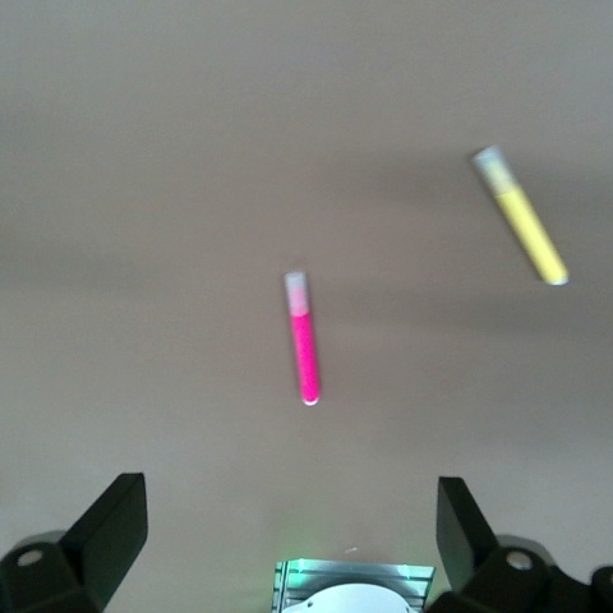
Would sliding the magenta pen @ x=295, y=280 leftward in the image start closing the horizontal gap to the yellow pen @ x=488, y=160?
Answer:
no
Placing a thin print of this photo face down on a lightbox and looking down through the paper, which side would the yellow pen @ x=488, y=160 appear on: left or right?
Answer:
left
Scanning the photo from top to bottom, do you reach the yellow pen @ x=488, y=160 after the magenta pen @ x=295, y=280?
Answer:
no
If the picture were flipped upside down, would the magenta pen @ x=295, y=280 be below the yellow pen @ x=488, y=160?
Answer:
no
